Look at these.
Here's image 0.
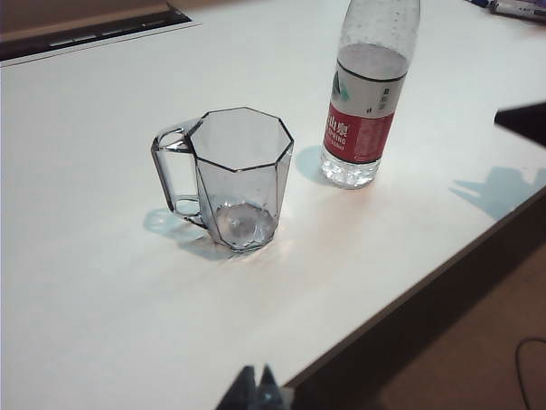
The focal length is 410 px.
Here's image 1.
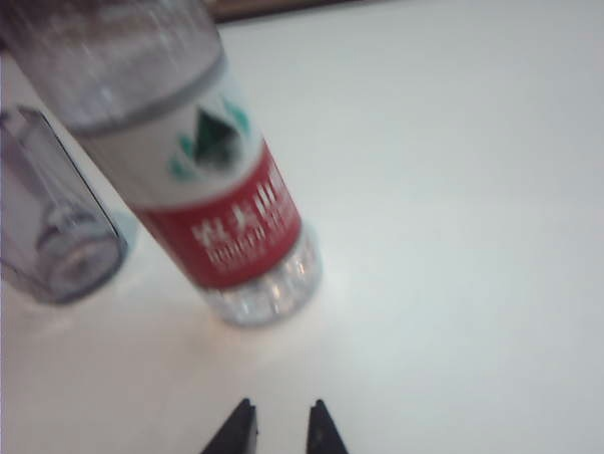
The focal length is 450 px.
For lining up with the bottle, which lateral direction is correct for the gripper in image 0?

right

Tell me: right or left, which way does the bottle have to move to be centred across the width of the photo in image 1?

right

